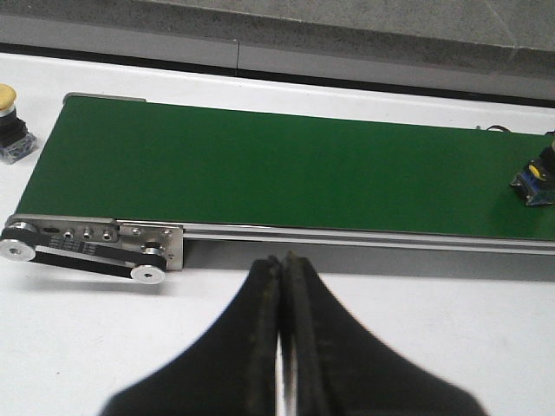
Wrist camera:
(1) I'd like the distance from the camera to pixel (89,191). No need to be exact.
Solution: Approximately 35 centimetres.
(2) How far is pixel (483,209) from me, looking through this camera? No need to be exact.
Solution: The camera is 40 centimetres from pixel (483,209).
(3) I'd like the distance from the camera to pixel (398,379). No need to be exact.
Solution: Depth: 6 centimetres.
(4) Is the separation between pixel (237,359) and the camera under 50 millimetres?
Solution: no
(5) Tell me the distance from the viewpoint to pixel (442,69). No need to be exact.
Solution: 61 centimetres or so.
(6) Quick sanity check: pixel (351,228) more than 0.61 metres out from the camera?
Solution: no
